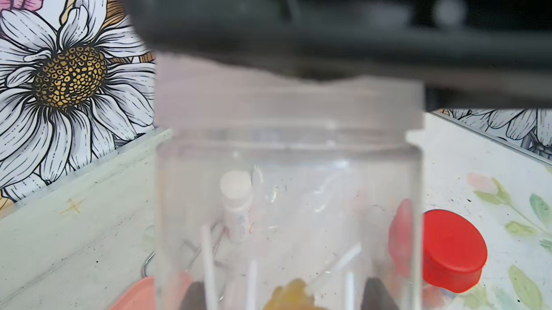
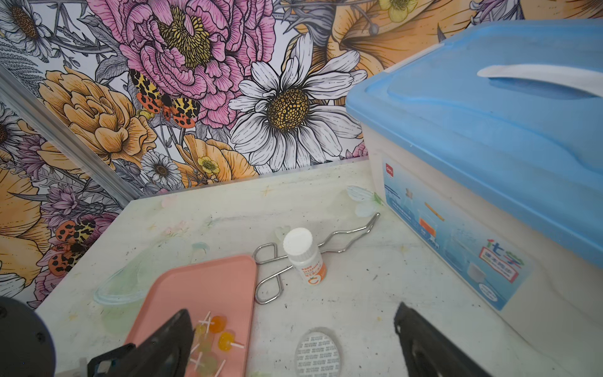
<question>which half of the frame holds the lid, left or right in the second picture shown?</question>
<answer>right</answer>
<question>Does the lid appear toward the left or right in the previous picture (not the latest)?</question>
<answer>right</answer>
